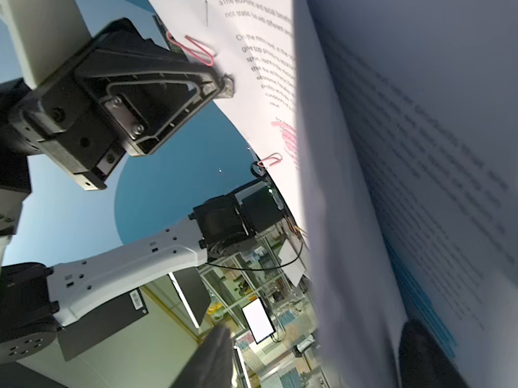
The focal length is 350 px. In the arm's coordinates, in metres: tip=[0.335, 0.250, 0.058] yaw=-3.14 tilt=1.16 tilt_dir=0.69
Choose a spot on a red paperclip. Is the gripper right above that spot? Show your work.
Red paperclip: pixel (192, 52)
Spot straight below the gripper: (363, 312)
Error right in the picture ≈ -0.165 m
Error up in the picture ≈ -0.058 m (measured parallel to the ground, though from here the point appears above the landing spot)
Picture right, in the arm's axes = (cos(yaw), sin(yaw)) = (cos(-3.14), sin(-3.14)) = (-1.000, -0.002)
Picture up, in the arm's axes = (-sin(yaw), cos(yaw)) = (0.002, -1.000)
Move = error right · picture right + error up · picture up = -0.165 · (-1.000, -0.002) + (-0.058) · (0.002, -1.000) = (0.165, 0.058) m
Target = tip + move = (0.335, 0.250) + (0.165, 0.058) = (0.500, 0.308) m
Distance to move = √(0.165² + 0.058²) = 0.175 m
Lined up (within 0.02 m)? 0.175 ≥ 0.02, so no
